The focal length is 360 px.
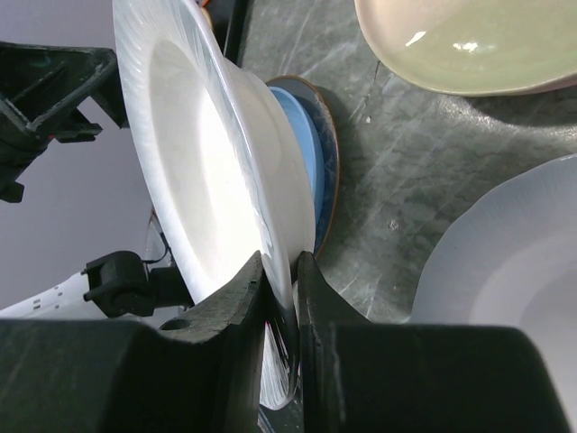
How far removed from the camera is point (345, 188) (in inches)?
12.23

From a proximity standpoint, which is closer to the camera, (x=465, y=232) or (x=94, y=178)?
(x=465, y=232)

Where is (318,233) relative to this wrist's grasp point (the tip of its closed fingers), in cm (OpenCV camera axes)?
(2.5, -0.3, 14.7)

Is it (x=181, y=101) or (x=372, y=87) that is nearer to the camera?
(x=181, y=101)

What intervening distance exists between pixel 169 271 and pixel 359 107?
386 mm

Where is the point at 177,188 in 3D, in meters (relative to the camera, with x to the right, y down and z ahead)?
(-0.081, -0.018, 0.243)

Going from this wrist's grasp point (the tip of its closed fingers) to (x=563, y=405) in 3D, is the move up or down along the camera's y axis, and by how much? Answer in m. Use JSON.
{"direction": "down", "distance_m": 0.064}

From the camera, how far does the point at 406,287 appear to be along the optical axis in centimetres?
25.8

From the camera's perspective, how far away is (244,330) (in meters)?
0.08

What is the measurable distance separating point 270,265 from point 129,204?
0.74m

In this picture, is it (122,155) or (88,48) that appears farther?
(122,155)

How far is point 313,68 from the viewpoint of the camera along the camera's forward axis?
1.158ft

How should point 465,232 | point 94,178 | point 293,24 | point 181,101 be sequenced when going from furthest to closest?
point 94,178, point 293,24, point 181,101, point 465,232

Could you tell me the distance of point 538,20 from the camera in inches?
6.28

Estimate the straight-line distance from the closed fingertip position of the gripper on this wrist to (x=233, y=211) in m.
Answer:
0.08

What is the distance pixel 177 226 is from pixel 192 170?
47mm

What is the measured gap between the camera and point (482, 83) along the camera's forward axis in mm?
174

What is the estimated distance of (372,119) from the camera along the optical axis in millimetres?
288

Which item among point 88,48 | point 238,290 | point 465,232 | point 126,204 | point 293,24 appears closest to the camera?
point 238,290

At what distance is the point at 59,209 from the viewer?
69.3 centimetres

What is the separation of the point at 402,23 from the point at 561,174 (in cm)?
13.4

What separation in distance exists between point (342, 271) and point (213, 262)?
0.12 metres

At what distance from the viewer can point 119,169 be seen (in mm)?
718

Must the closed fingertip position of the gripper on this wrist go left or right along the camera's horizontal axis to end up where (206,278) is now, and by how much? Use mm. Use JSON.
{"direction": "left", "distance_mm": 56}

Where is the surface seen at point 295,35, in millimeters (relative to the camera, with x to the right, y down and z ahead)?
(0, -193, 379)

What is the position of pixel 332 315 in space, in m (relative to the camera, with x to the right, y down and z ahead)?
(0.008, 0.023, 0.081)

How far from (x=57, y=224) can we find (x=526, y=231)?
79.6 centimetres
